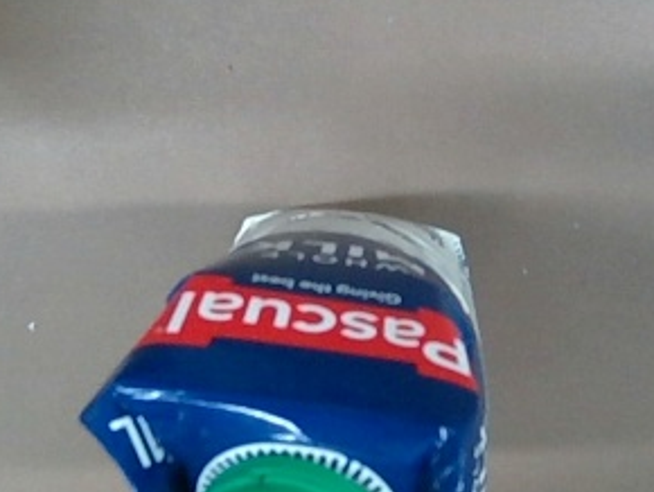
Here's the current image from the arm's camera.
**Question:** Give the depth of the carton @ (305, 405) relative to the camera.
**Answer:** 4.8 inches.

**Question:** At what distance from the camera does pixel (366, 283) appear?
**Answer:** 6.1 inches.

**Question:** I'd like the distance from the camera to pixel (321, 186).
**Answer:** 12.8 inches.

